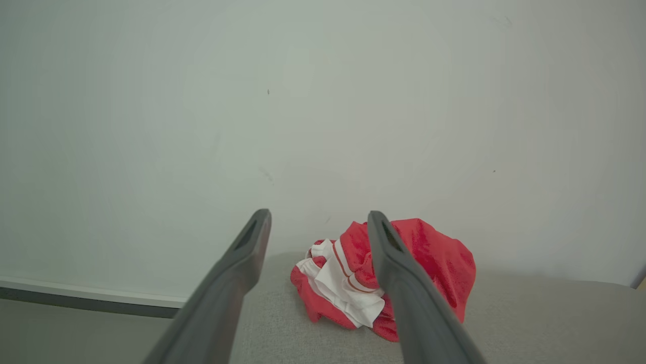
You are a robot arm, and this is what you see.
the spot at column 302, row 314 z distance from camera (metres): 0.315
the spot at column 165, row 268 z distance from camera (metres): 0.591
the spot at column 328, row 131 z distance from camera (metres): 0.513
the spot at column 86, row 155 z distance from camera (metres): 0.474
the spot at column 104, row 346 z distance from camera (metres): 0.537
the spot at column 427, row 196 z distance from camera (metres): 0.599
